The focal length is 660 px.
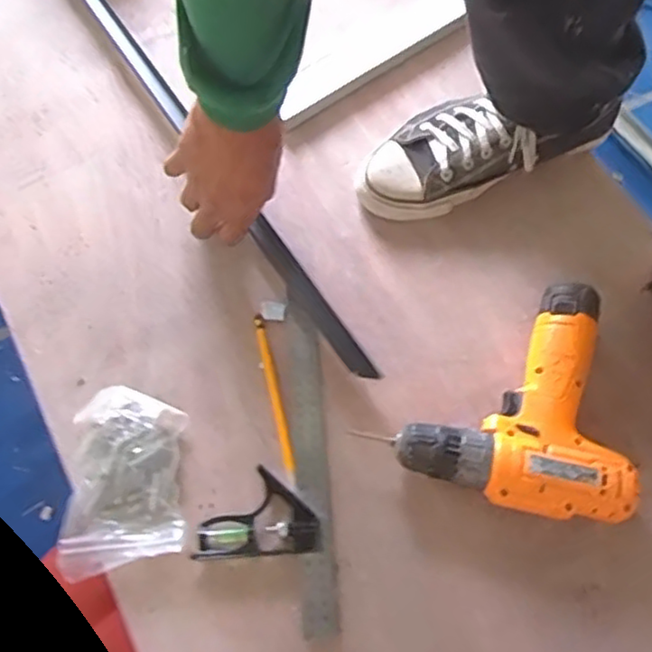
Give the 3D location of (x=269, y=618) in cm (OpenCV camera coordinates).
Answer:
(-4.3, 22.1, 50.2)

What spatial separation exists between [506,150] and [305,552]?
40.8 centimetres

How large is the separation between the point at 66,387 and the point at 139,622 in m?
0.20

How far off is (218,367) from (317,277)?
0.12 m

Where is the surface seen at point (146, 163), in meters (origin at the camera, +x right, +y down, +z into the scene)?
(-0.182, -0.165, 0.672)

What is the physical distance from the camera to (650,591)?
510 millimetres

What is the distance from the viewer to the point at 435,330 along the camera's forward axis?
608mm

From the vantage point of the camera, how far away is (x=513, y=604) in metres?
0.50

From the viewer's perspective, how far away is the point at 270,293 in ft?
2.02

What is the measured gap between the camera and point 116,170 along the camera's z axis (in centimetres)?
66.8

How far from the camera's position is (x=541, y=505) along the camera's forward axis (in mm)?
507

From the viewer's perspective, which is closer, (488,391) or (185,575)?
(185,575)

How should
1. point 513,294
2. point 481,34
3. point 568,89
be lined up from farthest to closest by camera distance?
point 513,294 > point 568,89 > point 481,34

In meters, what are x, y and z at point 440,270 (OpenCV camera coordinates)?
(0.110, -0.053, 0.637)

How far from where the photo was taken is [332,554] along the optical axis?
1.692 ft

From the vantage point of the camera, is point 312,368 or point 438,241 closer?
point 312,368

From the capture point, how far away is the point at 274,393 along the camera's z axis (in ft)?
1.89

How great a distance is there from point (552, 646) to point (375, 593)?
135mm

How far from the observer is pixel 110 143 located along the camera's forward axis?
683mm

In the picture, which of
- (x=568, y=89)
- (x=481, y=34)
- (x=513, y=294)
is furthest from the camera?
(x=513, y=294)

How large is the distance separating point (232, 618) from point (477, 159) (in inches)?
17.85

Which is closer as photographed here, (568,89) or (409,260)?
(568,89)

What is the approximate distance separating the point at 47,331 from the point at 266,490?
245 millimetres
